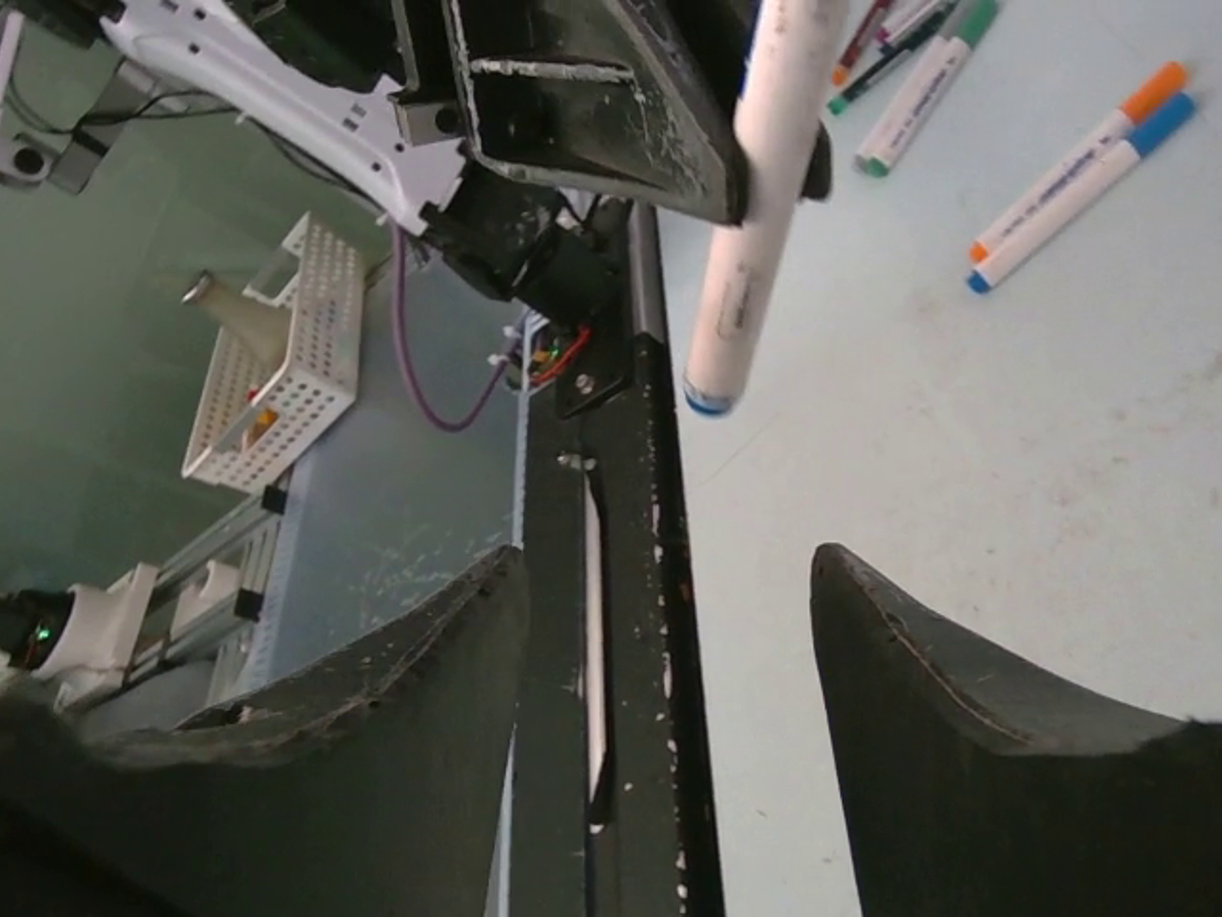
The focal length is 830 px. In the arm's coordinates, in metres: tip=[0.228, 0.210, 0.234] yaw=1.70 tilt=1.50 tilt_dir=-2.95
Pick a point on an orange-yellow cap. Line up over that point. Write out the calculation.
Orange-yellow cap: pixel (1167, 81)
Where the gripper would land: (1071, 779)
Error right in the image ≈ 0.126 m
Error up in the image ≈ 0.288 m
Image right, in the arm's axes = (cos(yaw), sin(yaw)) = (cos(1.70), sin(1.70)) = (-0.129, 0.992)
Image up, in the arm's axes = (-sin(yaw), cos(yaw)) = (-0.992, -0.129)
Move = error right × image right + error up × image up = 0.126 × (-0.129, 0.992) + 0.288 × (-0.992, -0.129) = (-0.302, 0.088) m
New position = tip + move = (0.228, 0.210) + (-0.302, 0.088) = (-0.074, 0.298) m
Length of the move = √((-0.302)² + 0.088²) = 0.315 m
Lined up already (within 0.02 m)? 0.315 ≥ 0.02, so no
